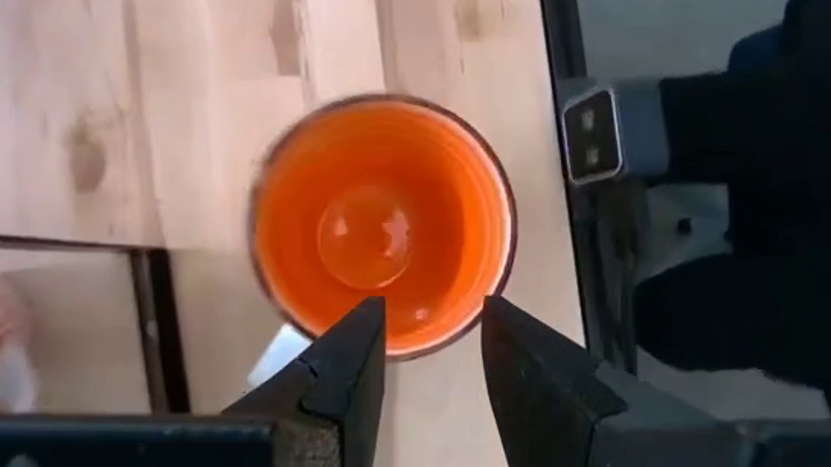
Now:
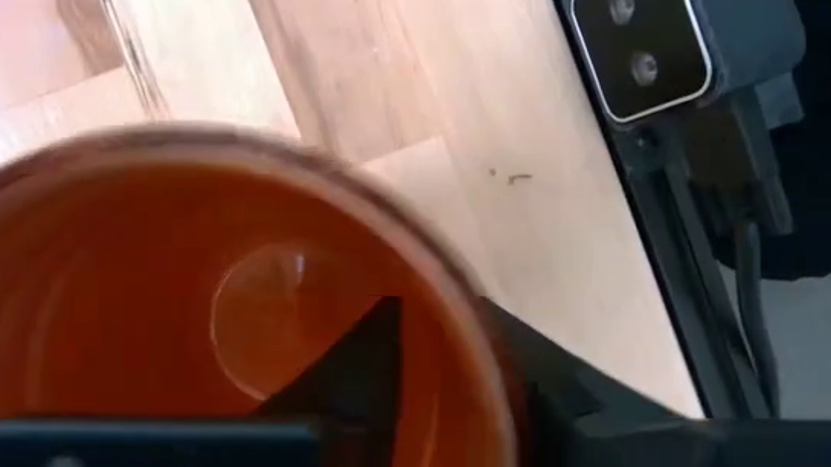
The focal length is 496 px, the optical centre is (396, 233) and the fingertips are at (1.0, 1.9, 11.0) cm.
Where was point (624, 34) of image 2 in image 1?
[586, 136]
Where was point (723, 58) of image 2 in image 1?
[627, 159]
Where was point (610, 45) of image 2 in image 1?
[579, 140]
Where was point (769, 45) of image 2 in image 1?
[650, 155]
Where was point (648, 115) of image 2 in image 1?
[590, 183]
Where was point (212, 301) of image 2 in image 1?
[325, 210]
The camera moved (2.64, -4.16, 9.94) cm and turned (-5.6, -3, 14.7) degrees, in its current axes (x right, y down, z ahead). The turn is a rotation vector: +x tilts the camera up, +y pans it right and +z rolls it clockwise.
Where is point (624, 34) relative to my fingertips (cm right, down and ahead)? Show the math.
In image 1: (586, 136)
Lens distortion: small
Corrected for the turn = (586, 136) rotated by (5.6, 3, -14.7) degrees = (583, 31)
Parallax in x = 583 - 624 = -41 px
Pixels from centre = 583 - 396 = 187 px
Depth = (focal length * move right - pixels from centre * move ahead) / parallax = (496 * 2.64 - 187 * 9.94) / (-41) = (1309.44 - 1858.78) / (-41) = -549.34 / (-41) = 13.4 cm
Right of the camera = (x - centre x) * depth / focal length = (624 - 396) * 13.4 / 496 = 6.2 cm
Down from the camera = (y - centre y) * depth / focal length = (34 - 233) * 13.4 / 496 = -5.4 cm
Offset = (right, down, depth) - fingertips = (6.2, -5.4, 13.4) - (1.0, 1.9, 11.0) = (5.2, -7.3, 2.4) cm
Would closing now pinch that exact spot? no
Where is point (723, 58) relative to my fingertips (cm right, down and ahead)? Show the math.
In image 1: (627, 159)
Lens distortion: small
Corrected for the turn = (627, 159) rotated by (5.6, 3, -14.7) degrees = (631, 43)
Parallax in x = 631 - 723 = -92 px
Pixels from centre = 631 - 396 = 235 px
Depth = (focal length * move right - pixels from centre * move ahead) / parallax = (496 * 2.64 - 235 * 9.94) / (-92) = (1309.44 - 2335.9) / (-92) = -1026.46 / (-92) = 11.2 cm
Right of the camera = (x - centre x) * depth / focal length = (723 - 396) * 11.2 / 496 = 7.4 cm
Down from the camera = (y - centre y) * depth / focal length = (58 - 233) * 11.2 / 496 = -4.0 cm
Offset = (right, down, depth) - fingertips = (7.4, -4.0, 11.2) - (1.0, 1.9, 11.0) = (6.4, -5.9, 0.2) cm
Would closing now pinch that exact spot? no
